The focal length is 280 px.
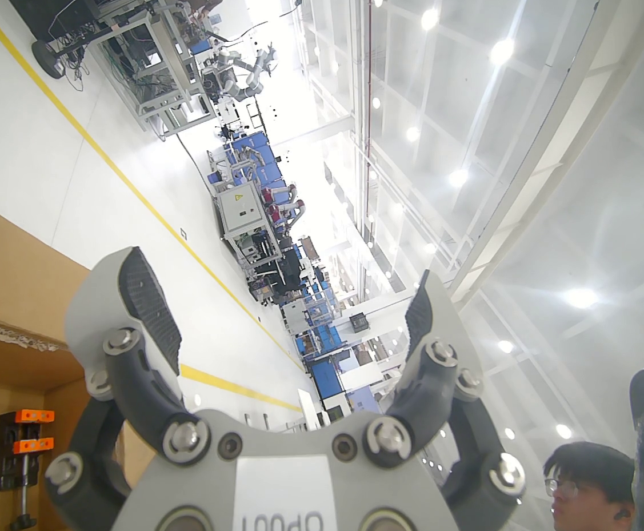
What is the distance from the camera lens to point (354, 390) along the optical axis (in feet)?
25.427

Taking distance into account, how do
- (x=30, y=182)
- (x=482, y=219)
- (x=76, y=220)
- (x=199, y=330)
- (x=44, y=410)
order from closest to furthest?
1. (x=44, y=410)
2. (x=30, y=182)
3. (x=76, y=220)
4. (x=199, y=330)
5. (x=482, y=219)

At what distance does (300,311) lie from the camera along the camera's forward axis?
735.8cm

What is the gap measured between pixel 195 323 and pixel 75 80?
7.619 ft

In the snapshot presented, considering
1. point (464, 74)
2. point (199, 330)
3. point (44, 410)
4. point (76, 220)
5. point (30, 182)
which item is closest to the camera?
point (44, 410)

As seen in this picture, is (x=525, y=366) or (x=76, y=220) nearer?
(x=76, y=220)

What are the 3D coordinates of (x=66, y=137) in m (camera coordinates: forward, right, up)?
(1.543, -1.694, 0.849)

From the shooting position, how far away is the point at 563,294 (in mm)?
6712

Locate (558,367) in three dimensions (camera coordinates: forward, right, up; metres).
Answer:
(7.538, 6.250, -2.690)

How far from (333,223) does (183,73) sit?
6.805m

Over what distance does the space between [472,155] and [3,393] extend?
7.886 metres

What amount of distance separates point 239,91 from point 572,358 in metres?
9.434

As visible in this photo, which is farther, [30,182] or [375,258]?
[375,258]

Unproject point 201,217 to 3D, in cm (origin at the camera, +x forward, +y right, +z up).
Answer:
(400.2, -184.6, 73.6)

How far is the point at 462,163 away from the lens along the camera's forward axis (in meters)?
6.777

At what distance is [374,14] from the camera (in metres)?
6.743

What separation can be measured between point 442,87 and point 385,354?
7816 millimetres

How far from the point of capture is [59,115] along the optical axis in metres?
1.532

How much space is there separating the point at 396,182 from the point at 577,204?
430.7 centimetres

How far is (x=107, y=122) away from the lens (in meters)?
2.157

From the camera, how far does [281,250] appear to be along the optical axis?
5.428m

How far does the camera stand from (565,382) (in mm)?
7502

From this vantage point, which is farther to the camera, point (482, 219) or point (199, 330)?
point (482, 219)
